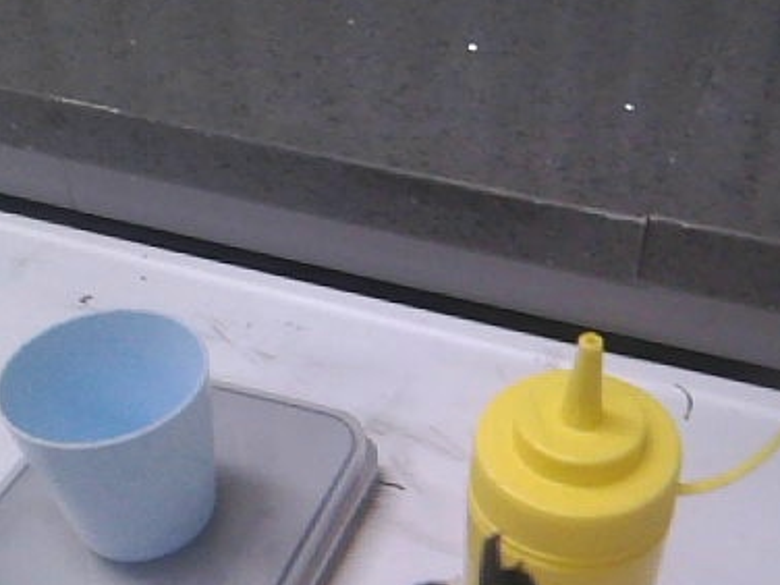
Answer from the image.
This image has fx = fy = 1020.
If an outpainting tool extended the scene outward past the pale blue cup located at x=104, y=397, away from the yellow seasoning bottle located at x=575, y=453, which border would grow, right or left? left
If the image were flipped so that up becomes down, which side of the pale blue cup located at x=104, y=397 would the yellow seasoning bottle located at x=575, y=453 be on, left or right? right
